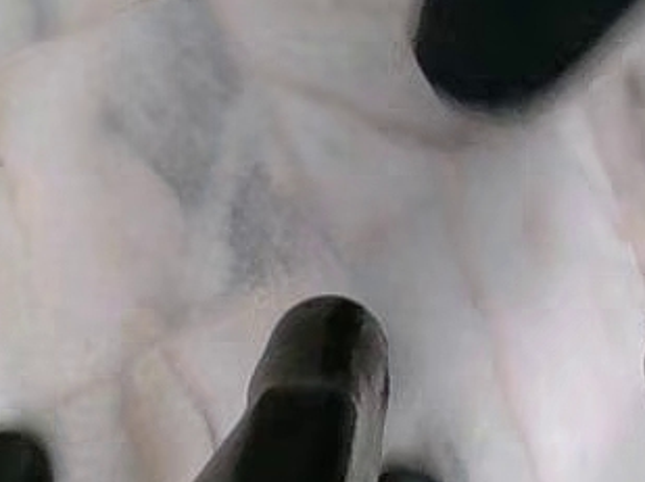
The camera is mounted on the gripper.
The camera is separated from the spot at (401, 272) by 60.9 cm.
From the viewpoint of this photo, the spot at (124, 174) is 65.1 cm away.
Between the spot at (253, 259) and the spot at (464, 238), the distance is 15.6 cm.
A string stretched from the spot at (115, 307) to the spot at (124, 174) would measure 10.1 cm.
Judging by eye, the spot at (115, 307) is 63.6 cm from the camera.
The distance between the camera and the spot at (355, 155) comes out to 62.9 cm.
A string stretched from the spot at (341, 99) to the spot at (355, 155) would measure 4.5 cm.
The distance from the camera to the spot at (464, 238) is 60.5 cm.
